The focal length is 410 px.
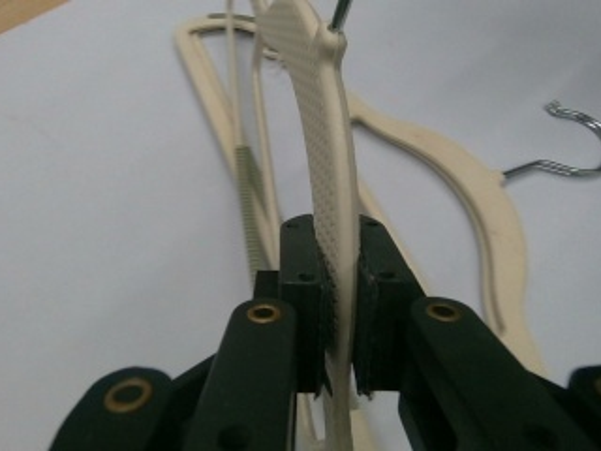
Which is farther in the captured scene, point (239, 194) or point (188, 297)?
point (239, 194)

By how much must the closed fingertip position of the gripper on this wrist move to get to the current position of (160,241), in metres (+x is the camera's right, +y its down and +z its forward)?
(-0.080, 0.002, 0.099)

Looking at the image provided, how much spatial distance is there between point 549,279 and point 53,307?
0.241 meters

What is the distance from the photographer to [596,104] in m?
0.251

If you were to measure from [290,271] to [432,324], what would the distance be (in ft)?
0.092

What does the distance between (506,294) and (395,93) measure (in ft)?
0.457

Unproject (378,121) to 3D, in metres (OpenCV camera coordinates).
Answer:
(0.046, -0.062, 0.245)

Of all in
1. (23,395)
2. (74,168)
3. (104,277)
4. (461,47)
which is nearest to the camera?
(23,395)

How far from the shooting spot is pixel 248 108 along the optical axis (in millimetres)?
259

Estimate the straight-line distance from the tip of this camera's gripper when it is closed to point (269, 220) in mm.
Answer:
105

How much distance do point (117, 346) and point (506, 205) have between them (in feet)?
0.677

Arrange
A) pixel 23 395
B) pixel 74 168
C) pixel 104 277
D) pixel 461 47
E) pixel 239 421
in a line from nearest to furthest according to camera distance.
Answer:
1. pixel 239 421
2. pixel 23 395
3. pixel 104 277
4. pixel 74 168
5. pixel 461 47

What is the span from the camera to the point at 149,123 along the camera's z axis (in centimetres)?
25.4

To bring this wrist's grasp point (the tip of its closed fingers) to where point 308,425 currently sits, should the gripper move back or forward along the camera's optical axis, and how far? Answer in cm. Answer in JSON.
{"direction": "forward", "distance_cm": 5.4}

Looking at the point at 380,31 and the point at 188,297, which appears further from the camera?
the point at 380,31

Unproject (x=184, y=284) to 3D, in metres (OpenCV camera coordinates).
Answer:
(-0.058, 0.029, 0.200)

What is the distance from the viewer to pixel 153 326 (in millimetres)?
190

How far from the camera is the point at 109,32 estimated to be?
0.301m

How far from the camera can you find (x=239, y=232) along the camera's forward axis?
21.4 centimetres

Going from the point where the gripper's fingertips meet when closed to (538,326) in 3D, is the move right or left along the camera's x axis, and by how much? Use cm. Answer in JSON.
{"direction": "right", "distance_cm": 10.1}

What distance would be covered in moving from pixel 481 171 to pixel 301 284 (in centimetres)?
18.4

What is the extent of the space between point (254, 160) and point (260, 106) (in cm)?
4.5

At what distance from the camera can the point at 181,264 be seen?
20.6 cm

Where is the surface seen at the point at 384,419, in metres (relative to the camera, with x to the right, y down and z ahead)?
(0.034, 0.080, 0.169)

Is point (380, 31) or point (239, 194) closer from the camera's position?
point (239, 194)

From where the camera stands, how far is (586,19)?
0.289m

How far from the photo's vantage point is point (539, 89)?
0.851 ft
